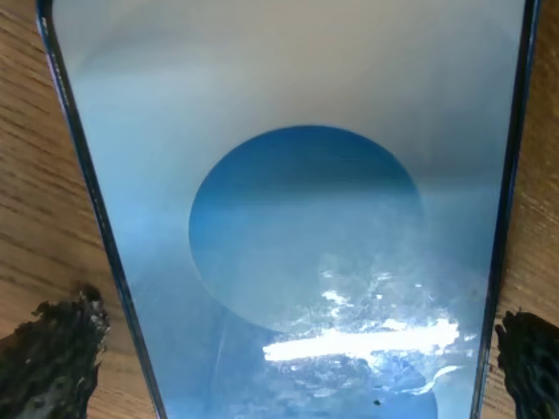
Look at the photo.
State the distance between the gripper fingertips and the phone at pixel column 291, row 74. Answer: 5.6 cm
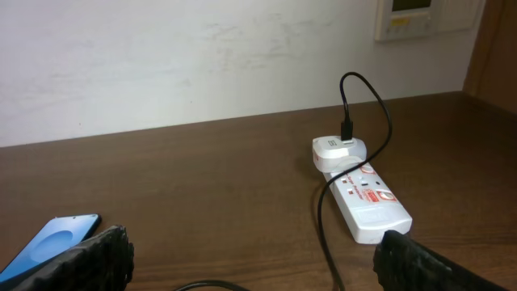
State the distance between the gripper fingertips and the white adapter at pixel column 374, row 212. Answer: 23.8 cm
